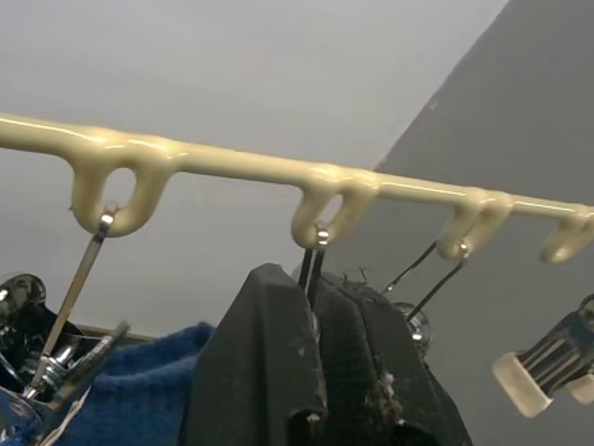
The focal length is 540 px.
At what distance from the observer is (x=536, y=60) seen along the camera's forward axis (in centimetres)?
64.1

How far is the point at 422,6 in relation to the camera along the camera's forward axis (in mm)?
658

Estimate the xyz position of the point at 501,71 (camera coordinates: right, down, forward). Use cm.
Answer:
(24.5, -18.2, 67.3)

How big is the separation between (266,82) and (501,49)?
0.935ft

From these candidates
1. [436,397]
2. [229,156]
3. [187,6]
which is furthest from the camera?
[187,6]

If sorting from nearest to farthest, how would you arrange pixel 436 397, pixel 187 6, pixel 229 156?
pixel 436 397, pixel 229 156, pixel 187 6

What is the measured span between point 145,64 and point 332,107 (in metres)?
0.248

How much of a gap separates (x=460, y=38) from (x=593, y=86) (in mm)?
174

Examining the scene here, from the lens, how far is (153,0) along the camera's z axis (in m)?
0.552

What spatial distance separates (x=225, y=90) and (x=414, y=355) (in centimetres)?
61.0

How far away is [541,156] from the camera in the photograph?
0.637m

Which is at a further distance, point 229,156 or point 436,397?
point 229,156

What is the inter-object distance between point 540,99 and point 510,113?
1.43 inches

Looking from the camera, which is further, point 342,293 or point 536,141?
point 536,141

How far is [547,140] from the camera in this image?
0.634 m

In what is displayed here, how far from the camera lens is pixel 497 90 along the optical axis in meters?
0.675

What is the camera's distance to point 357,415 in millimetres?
68

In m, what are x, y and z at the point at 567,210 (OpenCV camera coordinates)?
(0.071, -0.003, 0.146)

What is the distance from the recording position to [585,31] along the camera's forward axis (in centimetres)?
60.5

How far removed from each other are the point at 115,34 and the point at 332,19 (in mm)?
244

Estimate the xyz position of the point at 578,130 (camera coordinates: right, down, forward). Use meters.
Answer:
(0.307, -0.100, 0.610)

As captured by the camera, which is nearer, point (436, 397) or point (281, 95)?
point (436, 397)

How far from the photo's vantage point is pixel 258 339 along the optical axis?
71 millimetres
